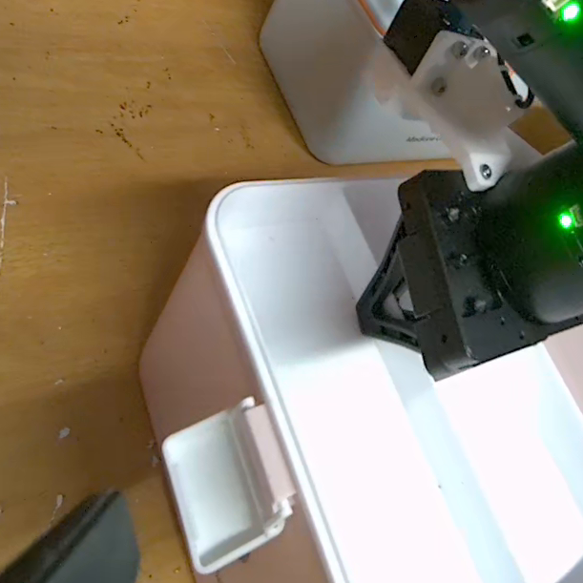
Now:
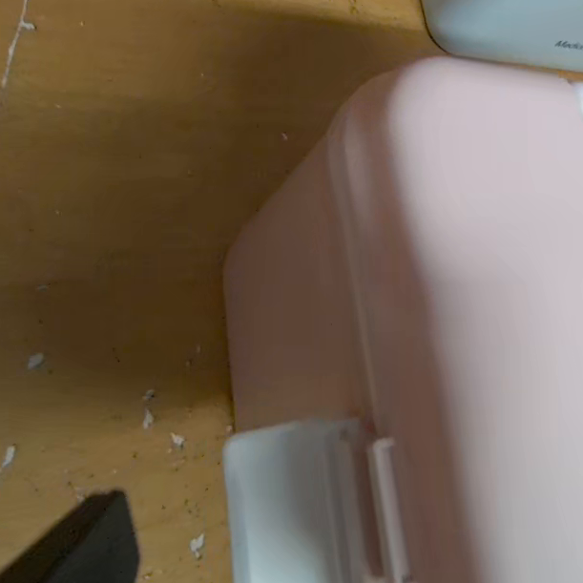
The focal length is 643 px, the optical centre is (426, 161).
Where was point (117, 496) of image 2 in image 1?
on the gripper
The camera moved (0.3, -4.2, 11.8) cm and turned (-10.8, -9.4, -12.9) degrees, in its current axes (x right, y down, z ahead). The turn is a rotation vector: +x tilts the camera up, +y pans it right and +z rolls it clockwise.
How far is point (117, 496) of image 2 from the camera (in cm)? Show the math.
In image 1: it moves with the camera, so can't triangulate
Depth: about 8.6 cm
